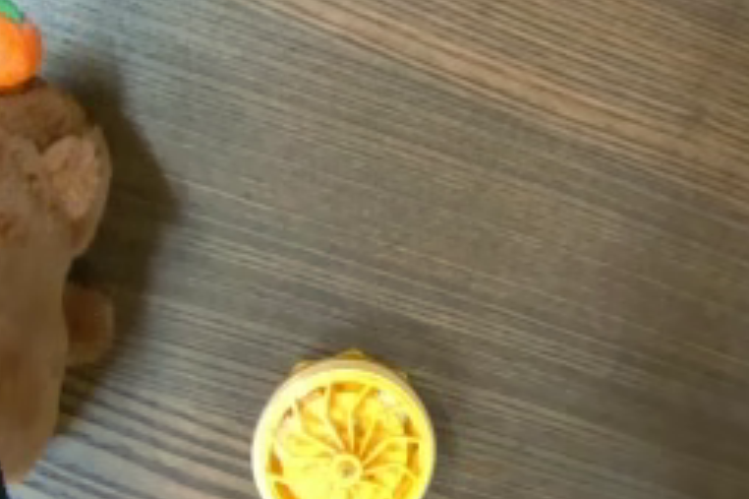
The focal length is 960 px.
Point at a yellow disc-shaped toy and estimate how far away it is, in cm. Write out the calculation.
Position in the image: (343, 450)
Edges: (264, 410), (422, 489)
Apparent size = √((422 − 264)² + (489 − 410)²) = 177 px
Actual size ≈ 5.1 cm
Depth = focal length × actual size / apparent size = 960 × 5.1 / 177 = 27.7 cm
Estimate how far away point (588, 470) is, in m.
0.304
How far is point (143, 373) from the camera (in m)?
0.285
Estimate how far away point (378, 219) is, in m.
0.294
